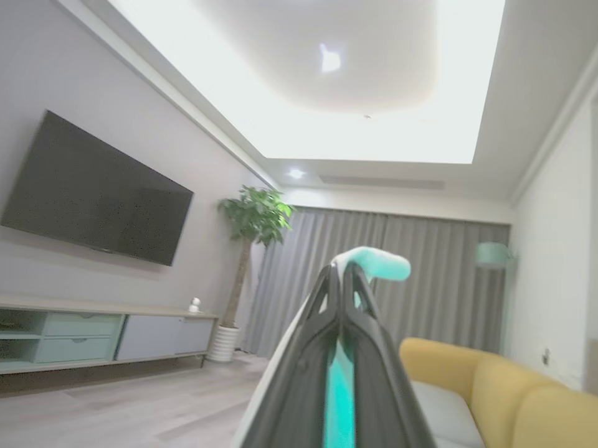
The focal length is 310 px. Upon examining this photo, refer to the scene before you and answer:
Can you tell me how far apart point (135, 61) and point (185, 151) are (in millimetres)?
751

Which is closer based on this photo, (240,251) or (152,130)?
(152,130)

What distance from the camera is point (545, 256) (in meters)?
1.856

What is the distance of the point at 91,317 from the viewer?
1.990 m

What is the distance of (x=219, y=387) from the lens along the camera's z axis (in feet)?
7.837

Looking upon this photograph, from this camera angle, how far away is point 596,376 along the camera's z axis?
3.401 feet

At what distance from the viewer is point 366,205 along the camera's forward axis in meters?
3.800

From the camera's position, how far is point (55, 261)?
2115mm

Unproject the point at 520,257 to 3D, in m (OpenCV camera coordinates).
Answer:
(1.976, 0.289, 2.492)

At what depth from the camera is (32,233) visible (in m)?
1.942

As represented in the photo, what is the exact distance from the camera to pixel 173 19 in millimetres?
2205

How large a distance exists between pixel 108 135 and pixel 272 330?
262.8cm

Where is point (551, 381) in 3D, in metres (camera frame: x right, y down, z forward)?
(1.055, 0.660, 1.096)

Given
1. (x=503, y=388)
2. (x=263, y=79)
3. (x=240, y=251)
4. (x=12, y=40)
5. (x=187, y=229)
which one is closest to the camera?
(x=503, y=388)

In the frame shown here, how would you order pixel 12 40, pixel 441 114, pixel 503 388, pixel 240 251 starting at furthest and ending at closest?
pixel 240 251
pixel 441 114
pixel 12 40
pixel 503 388

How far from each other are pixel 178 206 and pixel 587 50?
301.3cm

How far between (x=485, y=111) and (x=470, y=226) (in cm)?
153.8

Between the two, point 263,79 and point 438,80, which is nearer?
point 438,80

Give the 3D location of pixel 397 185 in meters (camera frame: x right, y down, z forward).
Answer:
(1.162, -0.456, 3.564)

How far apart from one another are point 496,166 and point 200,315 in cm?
297.3

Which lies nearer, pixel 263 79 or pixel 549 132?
pixel 549 132

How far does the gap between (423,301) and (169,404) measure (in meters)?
2.525

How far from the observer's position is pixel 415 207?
3531 millimetres
